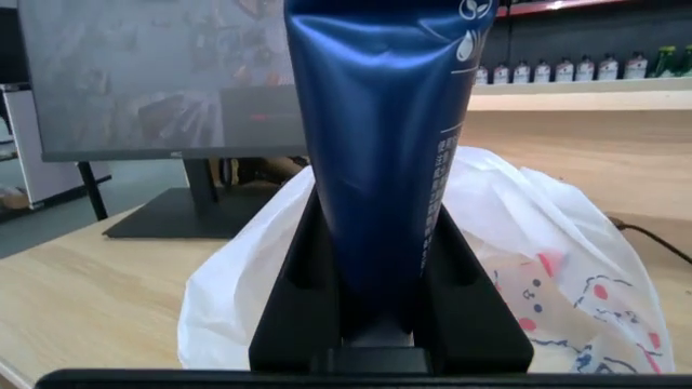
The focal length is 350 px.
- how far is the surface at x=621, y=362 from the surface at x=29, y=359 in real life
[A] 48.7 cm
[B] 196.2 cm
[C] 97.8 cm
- A
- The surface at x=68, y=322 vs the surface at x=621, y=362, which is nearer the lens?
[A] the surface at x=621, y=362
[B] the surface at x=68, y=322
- A
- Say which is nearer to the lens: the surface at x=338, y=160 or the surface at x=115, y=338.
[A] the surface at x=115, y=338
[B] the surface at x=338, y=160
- B
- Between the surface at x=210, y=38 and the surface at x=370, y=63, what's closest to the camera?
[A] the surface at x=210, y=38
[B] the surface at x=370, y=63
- B
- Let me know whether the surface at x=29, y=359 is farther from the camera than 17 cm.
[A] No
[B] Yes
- B
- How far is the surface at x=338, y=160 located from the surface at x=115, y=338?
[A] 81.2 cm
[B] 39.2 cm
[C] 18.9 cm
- B
